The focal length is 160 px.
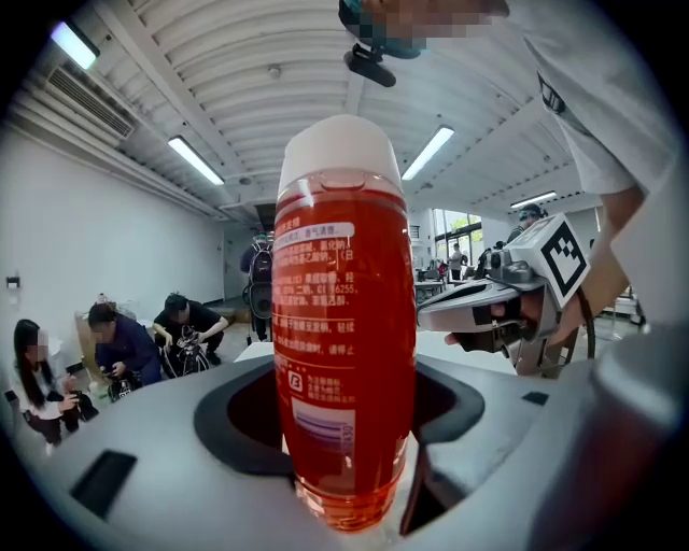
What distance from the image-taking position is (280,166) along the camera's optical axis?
2.391 m

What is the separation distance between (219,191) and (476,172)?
514.7 centimetres

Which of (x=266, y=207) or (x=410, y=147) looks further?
(x=266, y=207)

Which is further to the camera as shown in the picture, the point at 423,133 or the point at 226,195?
the point at 226,195

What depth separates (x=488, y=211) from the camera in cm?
363.8

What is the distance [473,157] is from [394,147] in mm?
1379

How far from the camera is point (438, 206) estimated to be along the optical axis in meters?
3.588

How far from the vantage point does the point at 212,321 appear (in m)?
1.366

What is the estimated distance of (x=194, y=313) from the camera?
4.126 ft

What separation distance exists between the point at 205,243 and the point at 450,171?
5.552 meters

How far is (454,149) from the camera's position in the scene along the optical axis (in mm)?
1825

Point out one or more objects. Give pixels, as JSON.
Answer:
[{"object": "bottle", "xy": [346, 324]}]

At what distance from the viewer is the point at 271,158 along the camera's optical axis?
7.107 ft

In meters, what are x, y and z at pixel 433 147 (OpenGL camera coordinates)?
(1.123, 1.596, -1.559)

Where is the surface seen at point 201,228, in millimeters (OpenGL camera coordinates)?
(-3336, 1117, -3051)

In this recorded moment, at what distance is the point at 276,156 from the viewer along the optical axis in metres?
2.128

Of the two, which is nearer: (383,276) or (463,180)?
(383,276)

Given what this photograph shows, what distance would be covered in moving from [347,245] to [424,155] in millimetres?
2545
